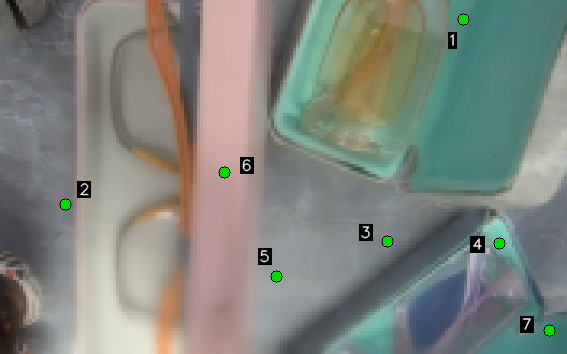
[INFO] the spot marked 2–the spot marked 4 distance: 21.5 cm
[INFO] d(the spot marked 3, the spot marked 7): 8.7 cm
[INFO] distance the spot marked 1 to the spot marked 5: 13.3 cm
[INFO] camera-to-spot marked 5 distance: 20.2 cm
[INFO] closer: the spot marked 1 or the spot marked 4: the spot marked 1
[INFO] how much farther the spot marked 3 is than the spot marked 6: 11.1 cm
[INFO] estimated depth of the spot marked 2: 16.7 cm
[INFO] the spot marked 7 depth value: 21.9 cm
